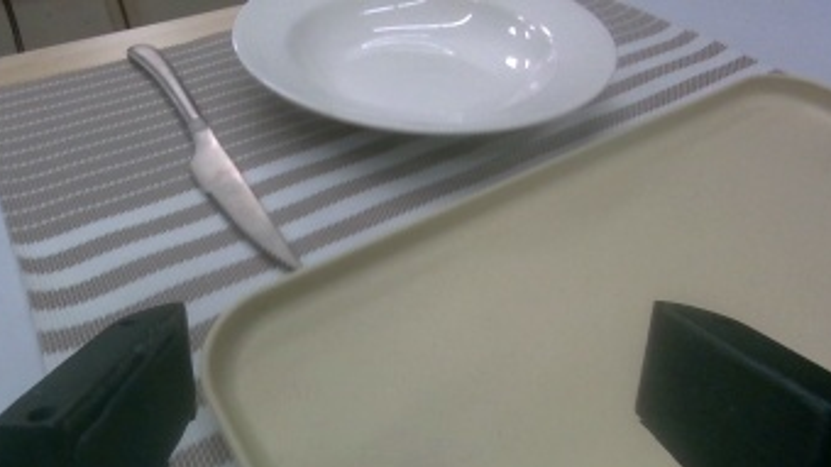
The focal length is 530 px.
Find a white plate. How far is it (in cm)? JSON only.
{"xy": [409, 67], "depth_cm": 32.4}
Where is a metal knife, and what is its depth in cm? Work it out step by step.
Location: (218, 177)
Endpoints: (190, 173), (223, 151)
Span in pixels = √((223 − 190)² + (173 − 151)²) = 40 px
Actual span ≈ 2.0 cm
Depth = focal length × actual span / span in pixels = 530 × 2.0 / 40 = 26.5 cm
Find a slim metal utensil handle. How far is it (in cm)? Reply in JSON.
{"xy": [142, 55], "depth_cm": 33.0}
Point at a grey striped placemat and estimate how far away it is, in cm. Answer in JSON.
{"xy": [125, 243], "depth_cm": 22.9}
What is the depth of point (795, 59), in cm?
35.9
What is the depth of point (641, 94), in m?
0.320
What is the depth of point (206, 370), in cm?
17.3
